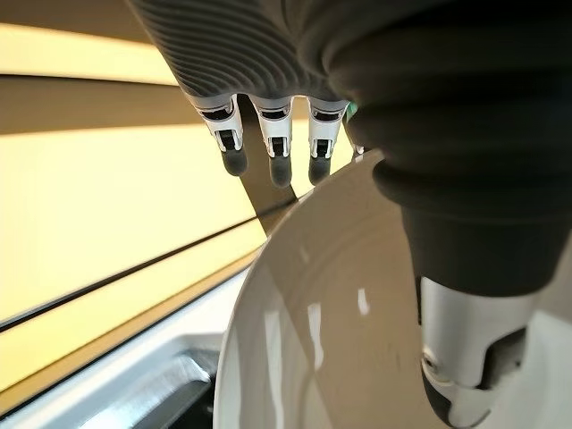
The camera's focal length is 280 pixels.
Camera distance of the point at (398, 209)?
5.7 inches

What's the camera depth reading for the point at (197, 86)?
4.2 inches

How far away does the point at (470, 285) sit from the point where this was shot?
2.7 inches

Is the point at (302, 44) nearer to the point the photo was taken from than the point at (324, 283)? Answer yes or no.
yes

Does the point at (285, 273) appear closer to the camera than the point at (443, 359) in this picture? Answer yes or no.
no

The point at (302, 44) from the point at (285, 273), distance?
4.6 inches

